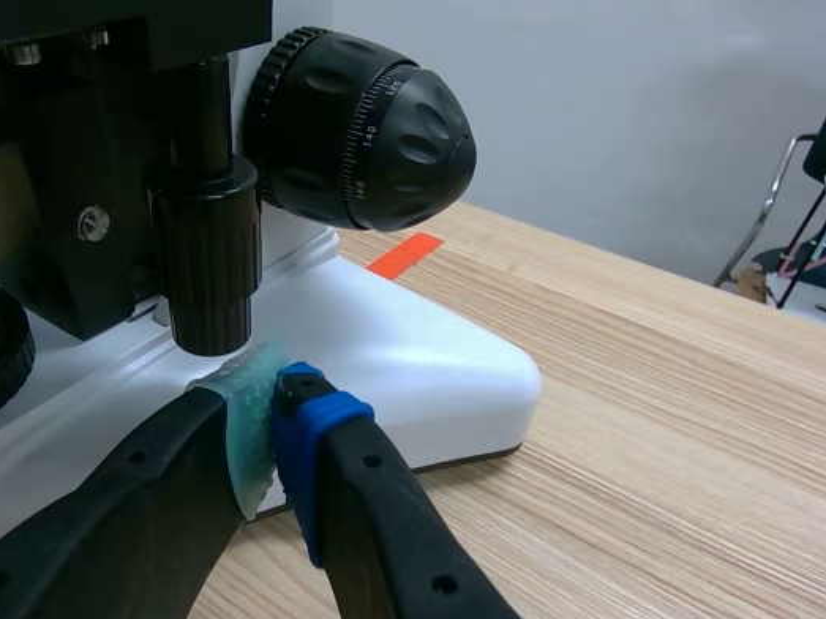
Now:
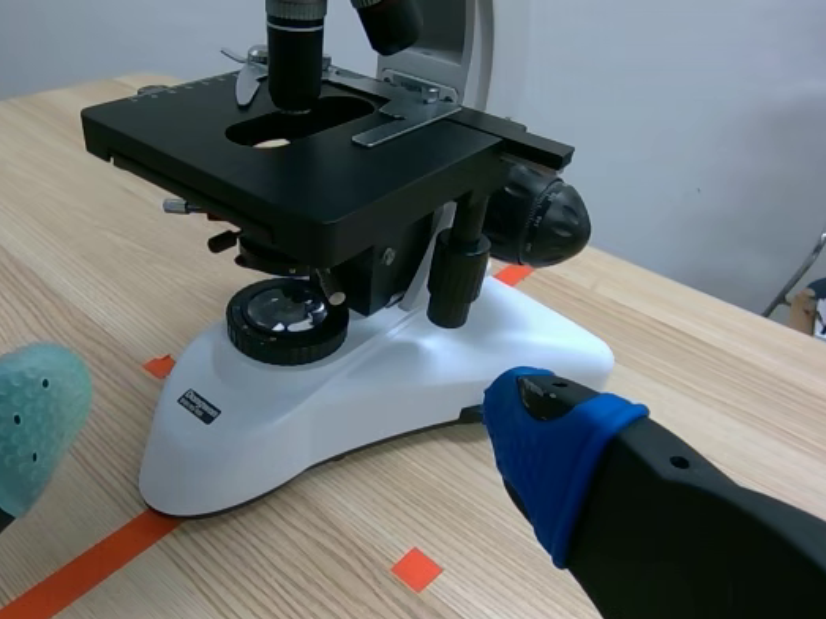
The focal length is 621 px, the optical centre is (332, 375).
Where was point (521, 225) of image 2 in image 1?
[342, 147]
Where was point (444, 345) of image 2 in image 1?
hidden
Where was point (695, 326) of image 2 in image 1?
[654, 314]
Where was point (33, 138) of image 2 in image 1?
out of view
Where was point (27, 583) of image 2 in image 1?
out of view
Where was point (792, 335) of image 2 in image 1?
[783, 320]
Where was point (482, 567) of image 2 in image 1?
out of view
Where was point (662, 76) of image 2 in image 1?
[583, 35]
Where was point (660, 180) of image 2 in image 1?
[590, 154]
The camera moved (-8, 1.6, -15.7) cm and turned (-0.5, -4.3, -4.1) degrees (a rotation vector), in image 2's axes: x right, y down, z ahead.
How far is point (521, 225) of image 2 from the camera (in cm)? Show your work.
Match in image 1: (342, 147)
Lens distortion: small
Without the rotation = (342, 147) rotated by (0.5, 4.3, 4.1) degrees = (405, 143)
Disparity in x = 405 - 521 = -116 px
Pixels from centre = 405 - 332 = 73 px
Depth = (focal length * move right - pixels from centre * move ahead) / disparity = (621 * (-8) - 73 * (-15.7)) / (-116) = (-4968 - (-1146.1)) / (-116) = -3821.9 / (-116) = 32.9 cm
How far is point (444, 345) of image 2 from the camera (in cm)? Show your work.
Match in image 1: hidden, so can't triangulate
Depth: about 35.9 cm
